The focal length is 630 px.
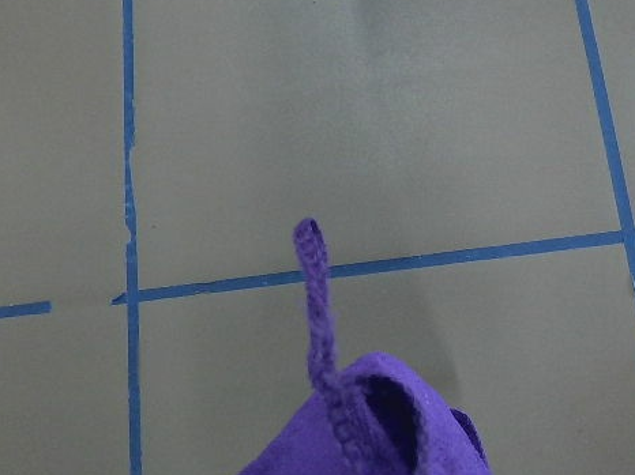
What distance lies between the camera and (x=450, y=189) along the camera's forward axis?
50.6 cm

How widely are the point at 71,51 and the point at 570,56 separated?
44.3cm

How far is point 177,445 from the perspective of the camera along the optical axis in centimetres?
50.6

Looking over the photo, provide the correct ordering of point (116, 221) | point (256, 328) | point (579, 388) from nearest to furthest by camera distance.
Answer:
point (579, 388) → point (256, 328) → point (116, 221)

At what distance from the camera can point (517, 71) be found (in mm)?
514

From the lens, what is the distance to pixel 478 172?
50.5 cm

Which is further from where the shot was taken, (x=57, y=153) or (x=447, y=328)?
(x=57, y=153)

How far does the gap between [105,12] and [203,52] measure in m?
0.107

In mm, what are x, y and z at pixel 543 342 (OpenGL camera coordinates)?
(171, -80, -474)

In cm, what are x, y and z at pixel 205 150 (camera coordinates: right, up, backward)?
(-9.7, 7.6, -54.7)

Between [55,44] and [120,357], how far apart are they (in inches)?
11.66

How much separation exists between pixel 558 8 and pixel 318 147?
23.4cm

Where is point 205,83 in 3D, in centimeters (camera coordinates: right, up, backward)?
(-9.9, 13.6, -55.9)

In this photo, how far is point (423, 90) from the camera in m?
0.524

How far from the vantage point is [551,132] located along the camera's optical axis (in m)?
0.501

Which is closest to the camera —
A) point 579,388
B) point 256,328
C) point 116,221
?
point 579,388

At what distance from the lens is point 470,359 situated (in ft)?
1.577

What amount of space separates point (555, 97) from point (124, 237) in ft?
1.242

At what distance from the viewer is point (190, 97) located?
0.559 m

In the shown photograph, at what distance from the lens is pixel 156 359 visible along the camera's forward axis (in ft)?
1.711

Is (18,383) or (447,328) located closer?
(447,328)

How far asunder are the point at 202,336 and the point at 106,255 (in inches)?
4.35

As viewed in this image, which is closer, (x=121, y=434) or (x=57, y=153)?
(x=121, y=434)
